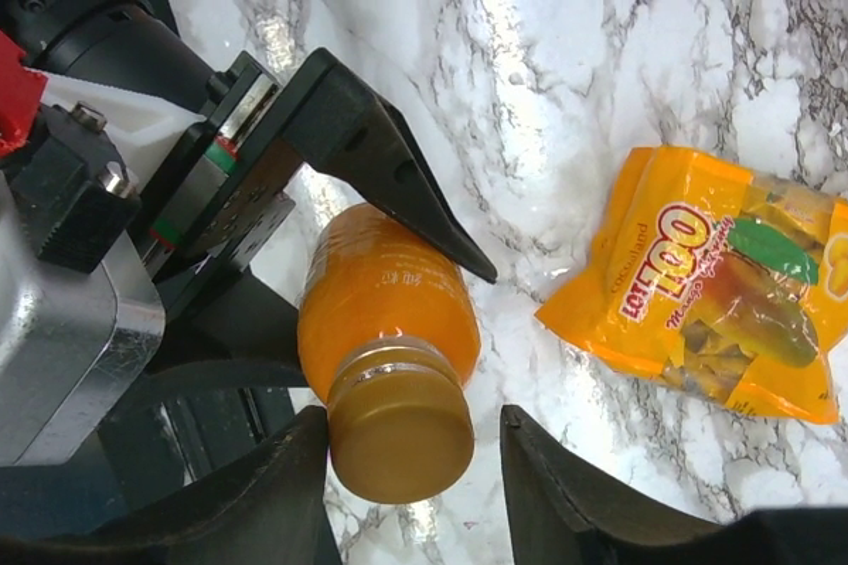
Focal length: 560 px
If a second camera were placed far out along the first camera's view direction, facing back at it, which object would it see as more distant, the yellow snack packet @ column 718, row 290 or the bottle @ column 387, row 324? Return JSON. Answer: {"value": "the bottle"}
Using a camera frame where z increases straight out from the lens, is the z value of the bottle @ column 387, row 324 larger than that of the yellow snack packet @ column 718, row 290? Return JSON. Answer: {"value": "no"}
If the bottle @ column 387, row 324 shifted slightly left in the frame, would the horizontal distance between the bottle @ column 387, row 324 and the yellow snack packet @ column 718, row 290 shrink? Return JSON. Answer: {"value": "no"}
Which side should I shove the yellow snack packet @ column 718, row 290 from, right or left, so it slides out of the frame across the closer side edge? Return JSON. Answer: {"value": "left"}
